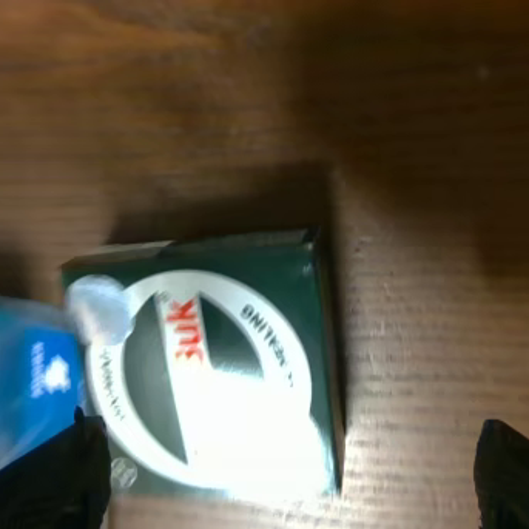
From the fingertips, the distance to the green box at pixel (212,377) comes to 31 mm.
